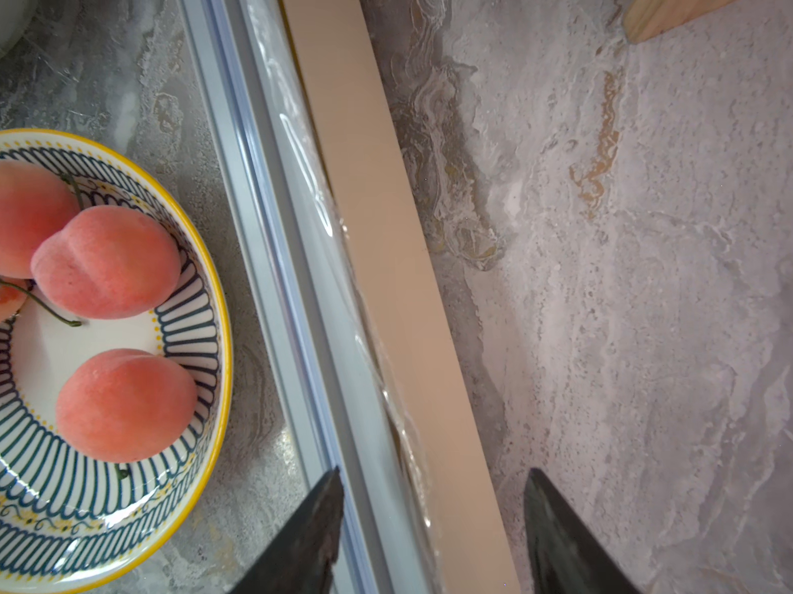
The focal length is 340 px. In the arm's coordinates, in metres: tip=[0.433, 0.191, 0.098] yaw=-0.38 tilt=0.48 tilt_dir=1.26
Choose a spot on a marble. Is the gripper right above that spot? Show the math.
Marble: pixel (665, 194)
Going straight down, the gripper lands at: (436, 400)
Error right in the image ≈ 0.114 m
Error up in the image ≈ 0.102 m
Image right, in the arm's axes = (cos(yaw), sin(yaw)) = (cos(-0.38), sin(-0.38)) = (0.929, -0.371)
Image up, in the arm's axes = (-sin(yaw), cos(yaw)) = (0.371, 0.929)
Move = error right × image right + error up × image up = 0.114 × (0.929, -0.371) + 0.102 × (0.371, 0.929) = (0.144, 0.052) m
Goal = tip + move = (0.433, 0.191) + (0.144, 0.052) = (0.577, 0.243) m
Distance to move = √(0.144² + 0.052²) = 0.153 m
Lined up (within 0.02 m)? 0.153 ≥ 0.02, so no
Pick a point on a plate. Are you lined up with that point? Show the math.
Plate: pixel (53, 519)
Going straight down, the gripper lands at: (436, 400)
Error right in the image ≈ -0.204 m
Error up in the image ≈ -0.061 m
Image right, in the arm's axes = (cos(yaw), sin(yaw)) = (cos(-0.38), sin(-0.38)) = (0.929, -0.371)
Image up, in the arm's axes = (-sin(yaw), cos(yaw)) = (0.371, 0.929)
Move = error right × image right + error up × image up = -0.204 × (0.929, -0.371) + (-0.061) × (0.371, 0.929) = (-0.212, 0.019) m
Goal = tip + move = (0.433, 0.191) + (-0.212, 0.019) = (0.221, 0.210) m
Distance to move = √((-0.212)² + 0.019²) = 0.213 m
Lined up (within 0.02 m)? 0.213 ≥ 0.02, so no
